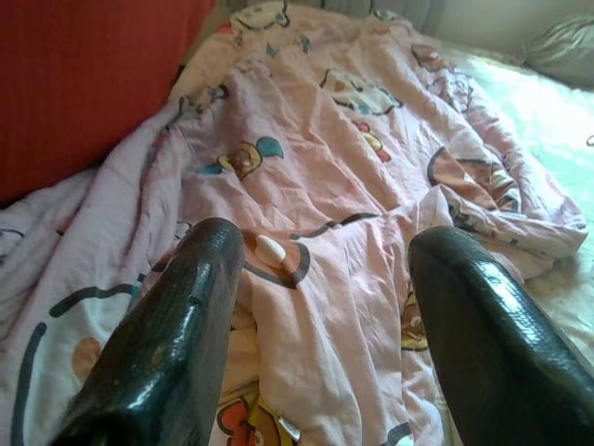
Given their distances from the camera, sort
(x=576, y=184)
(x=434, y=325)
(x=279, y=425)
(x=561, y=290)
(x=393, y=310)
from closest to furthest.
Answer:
(x=434, y=325), (x=279, y=425), (x=393, y=310), (x=561, y=290), (x=576, y=184)

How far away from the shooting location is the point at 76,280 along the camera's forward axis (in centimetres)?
33.2

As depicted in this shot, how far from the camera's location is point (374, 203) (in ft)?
1.859

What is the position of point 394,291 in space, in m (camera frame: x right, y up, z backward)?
(0.102, -0.069, -0.408)

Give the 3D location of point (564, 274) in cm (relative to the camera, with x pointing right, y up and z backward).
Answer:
(40.6, -7.2, -57.4)

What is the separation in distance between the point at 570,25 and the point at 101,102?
1424 millimetres

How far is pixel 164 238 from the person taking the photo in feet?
1.394

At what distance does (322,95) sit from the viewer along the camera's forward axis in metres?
0.728

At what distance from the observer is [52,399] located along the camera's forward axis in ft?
0.947

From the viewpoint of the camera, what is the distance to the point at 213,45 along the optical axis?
883 mm

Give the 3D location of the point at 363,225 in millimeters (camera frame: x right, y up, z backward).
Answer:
(79, 2, -471)

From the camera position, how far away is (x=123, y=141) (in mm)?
494

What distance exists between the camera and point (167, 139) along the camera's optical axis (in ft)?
1.764

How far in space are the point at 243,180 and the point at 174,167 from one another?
0.317ft

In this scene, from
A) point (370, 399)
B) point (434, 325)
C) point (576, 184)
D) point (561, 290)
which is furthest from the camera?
point (576, 184)

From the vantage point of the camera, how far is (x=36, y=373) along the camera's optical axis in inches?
11.40

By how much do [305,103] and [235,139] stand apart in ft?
0.650

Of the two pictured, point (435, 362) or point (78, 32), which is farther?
point (78, 32)

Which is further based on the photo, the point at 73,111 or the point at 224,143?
the point at 224,143

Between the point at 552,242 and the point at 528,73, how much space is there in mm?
916

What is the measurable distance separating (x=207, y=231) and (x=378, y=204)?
0.495 m

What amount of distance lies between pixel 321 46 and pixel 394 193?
0.567 meters

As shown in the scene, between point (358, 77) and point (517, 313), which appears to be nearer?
point (517, 313)
